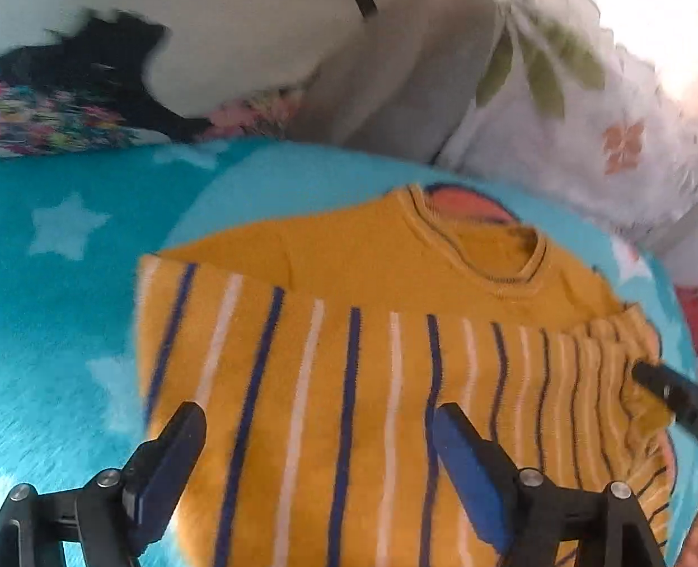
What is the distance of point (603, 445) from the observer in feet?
0.598

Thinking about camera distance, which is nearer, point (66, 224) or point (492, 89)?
point (66, 224)

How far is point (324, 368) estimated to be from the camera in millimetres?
144

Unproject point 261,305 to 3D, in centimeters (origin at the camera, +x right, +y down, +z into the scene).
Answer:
(-3.8, 0.9, 14.6)

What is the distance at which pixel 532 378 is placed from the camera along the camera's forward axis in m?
0.173

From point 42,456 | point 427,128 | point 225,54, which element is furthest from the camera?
point 427,128

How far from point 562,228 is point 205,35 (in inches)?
14.42

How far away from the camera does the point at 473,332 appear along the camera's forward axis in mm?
172

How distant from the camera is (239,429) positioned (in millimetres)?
119

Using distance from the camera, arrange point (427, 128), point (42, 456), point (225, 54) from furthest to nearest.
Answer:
point (427, 128) → point (225, 54) → point (42, 456)

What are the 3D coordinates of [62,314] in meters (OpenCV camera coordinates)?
(-0.140, 0.012, 0.127)

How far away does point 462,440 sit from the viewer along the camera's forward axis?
0.088 m

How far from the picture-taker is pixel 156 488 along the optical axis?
0.063 metres

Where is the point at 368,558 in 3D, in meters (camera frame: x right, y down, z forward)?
(0.010, 0.105, 0.102)

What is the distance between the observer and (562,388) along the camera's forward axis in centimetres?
18.4

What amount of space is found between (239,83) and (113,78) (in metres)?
0.072

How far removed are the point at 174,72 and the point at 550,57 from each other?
0.815ft

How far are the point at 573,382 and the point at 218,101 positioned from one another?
0.937ft

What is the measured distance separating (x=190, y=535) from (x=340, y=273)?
140 millimetres

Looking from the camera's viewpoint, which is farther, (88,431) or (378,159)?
(378,159)

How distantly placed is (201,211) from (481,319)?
0.561 ft

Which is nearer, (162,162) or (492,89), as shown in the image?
(162,162)

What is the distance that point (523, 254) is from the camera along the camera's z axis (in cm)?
25.5
